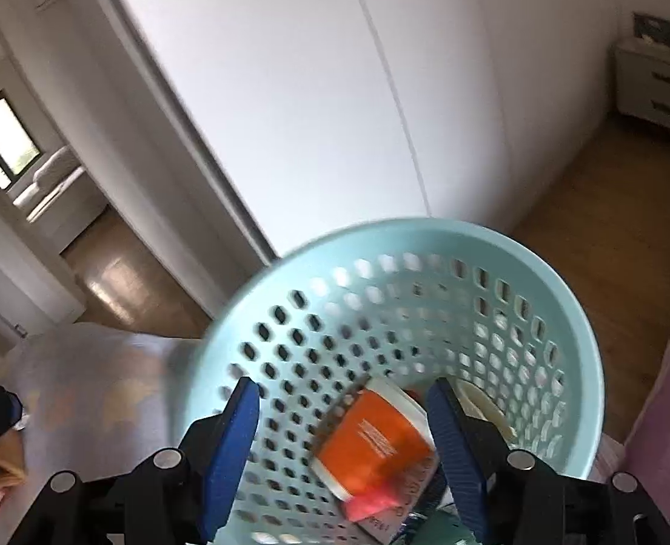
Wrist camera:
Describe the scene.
A gripper with two dark blue fingers is held over a light teal basket with holes in its sides, which contains an orange and white cup and other small items. Patterned fabric lies beside the basket. Behind it are smooth white panels, wooden flooring and a window at the far left.

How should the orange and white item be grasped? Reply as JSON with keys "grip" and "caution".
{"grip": "close the fingers gently around its sides", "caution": "avoid crushing it or catching the items next to it"}

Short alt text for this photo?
Gripper over a teal basket of small items

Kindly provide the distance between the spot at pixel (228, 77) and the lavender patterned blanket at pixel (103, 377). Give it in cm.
40 centimetres.

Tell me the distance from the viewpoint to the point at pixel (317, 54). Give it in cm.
51 centimetres.

